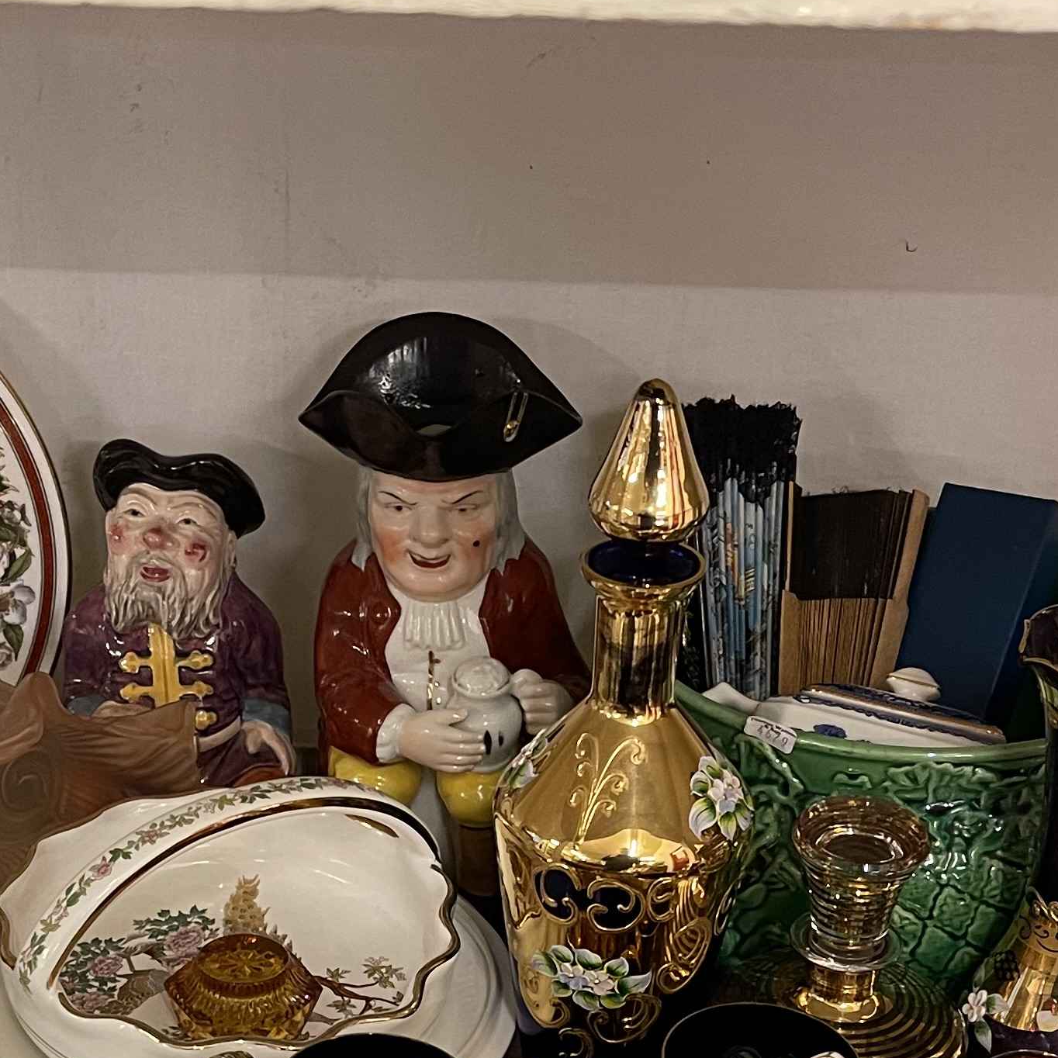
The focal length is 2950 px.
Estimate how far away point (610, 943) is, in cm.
113.8
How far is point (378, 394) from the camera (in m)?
1.18
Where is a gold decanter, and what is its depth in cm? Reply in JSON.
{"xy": [620, 771], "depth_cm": 112.1}
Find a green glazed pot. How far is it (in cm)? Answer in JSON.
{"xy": [960, 817], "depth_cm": 115.5}
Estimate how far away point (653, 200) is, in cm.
126.2
